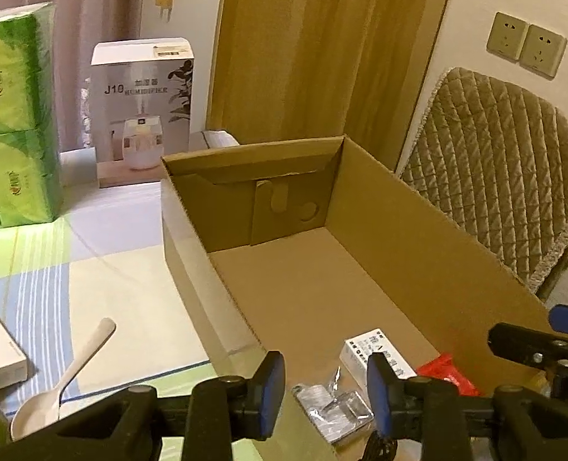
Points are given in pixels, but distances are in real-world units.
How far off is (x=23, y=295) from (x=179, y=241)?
7.72 inches

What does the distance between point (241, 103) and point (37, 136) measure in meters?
0.394

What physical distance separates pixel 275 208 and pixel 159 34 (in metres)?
0.770

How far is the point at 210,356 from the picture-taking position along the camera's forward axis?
338mm

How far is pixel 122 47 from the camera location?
48.3 centimetres

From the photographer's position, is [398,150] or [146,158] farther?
[398,150]

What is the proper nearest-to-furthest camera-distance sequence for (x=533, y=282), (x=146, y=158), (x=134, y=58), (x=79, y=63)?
(x=134, y=58) < (x=146, y=158) < (x=533, y=282) < (x=79, y=63)

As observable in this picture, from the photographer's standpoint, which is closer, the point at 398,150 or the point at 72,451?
the point at 72,451

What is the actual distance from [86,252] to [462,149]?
677mm

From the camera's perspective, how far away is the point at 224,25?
2.024 ft

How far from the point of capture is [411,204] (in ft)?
1.257

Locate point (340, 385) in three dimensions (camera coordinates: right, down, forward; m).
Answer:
(0.047, 0.133, 0.339)

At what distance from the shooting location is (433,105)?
2.608 ft

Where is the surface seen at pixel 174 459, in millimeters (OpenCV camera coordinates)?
(-86, 167, 270)

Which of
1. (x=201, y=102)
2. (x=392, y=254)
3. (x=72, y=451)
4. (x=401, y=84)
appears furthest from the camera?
(x=401, y=84)

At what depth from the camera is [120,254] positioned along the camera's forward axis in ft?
1.452

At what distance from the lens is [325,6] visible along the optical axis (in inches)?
26.36

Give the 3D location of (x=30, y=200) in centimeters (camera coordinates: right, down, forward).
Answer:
(-31.0, -4.1, 44.1)

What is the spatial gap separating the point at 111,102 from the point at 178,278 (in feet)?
0.832

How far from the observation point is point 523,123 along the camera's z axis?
0.635m

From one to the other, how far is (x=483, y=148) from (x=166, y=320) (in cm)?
63.7

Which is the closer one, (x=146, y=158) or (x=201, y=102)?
(x=146, y=158)

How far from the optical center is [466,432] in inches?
2.71
